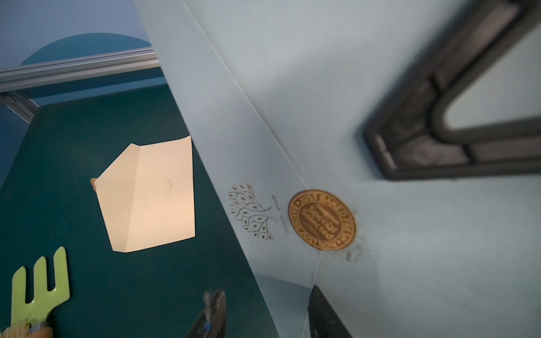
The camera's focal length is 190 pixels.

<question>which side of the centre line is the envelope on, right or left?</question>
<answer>Left.</answer>
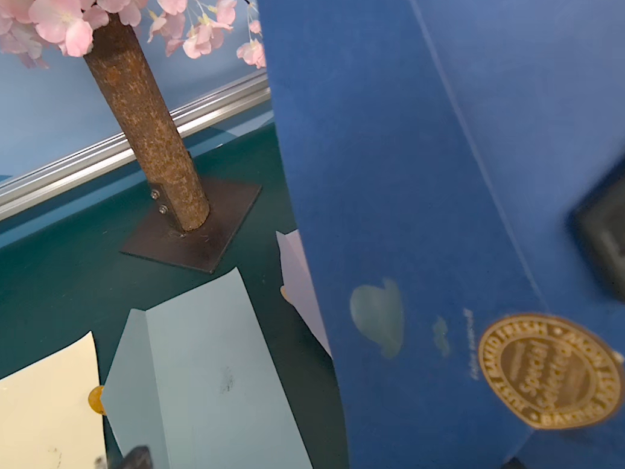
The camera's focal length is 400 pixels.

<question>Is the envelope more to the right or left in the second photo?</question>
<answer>Left.</answer>
